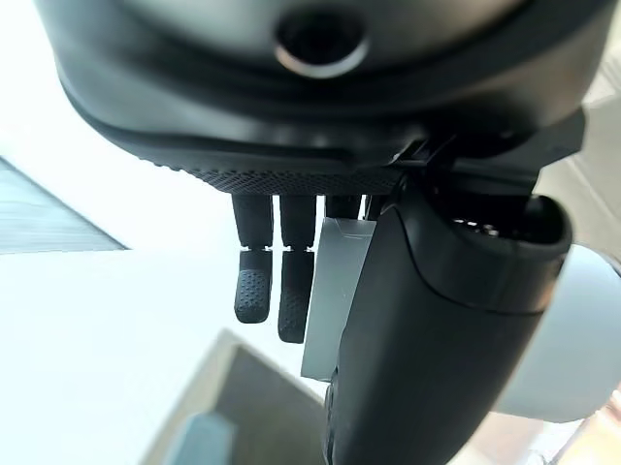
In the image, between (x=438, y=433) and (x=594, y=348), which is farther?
(x=594, y=348)

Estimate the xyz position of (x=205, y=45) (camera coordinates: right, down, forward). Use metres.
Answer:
(-0.016, -0.027, 0.040)

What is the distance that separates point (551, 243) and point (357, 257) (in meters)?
0.061

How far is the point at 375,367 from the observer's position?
0.217 ft

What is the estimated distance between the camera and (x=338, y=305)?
0.111 meters

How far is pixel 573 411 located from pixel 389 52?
155 millimetres

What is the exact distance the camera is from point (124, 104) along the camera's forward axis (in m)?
0.048

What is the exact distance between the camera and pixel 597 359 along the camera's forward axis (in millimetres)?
116

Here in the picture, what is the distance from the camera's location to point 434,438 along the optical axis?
67 mm

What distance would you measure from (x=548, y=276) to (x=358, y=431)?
5.6cm

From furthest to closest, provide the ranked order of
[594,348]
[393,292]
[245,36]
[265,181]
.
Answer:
[594,348] > [265,181] > [393,292] > [245,36]

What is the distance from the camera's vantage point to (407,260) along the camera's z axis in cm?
5.7

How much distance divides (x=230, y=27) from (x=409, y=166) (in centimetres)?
4.2

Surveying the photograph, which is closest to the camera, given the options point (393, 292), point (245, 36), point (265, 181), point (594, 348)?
point (245, 36)

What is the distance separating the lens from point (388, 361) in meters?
0.064

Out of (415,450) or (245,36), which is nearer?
(245,36)

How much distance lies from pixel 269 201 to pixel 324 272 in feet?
0.148

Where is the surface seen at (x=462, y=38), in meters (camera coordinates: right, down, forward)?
(0.018, -0.027, 0.039)

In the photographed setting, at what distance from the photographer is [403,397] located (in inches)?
2.57

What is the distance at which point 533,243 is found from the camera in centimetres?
5.5

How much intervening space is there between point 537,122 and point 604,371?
12.4cm

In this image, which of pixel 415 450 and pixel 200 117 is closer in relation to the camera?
pixel 200 117

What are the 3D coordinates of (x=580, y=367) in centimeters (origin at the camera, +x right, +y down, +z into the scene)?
(10.1, 4.9, 11.6)
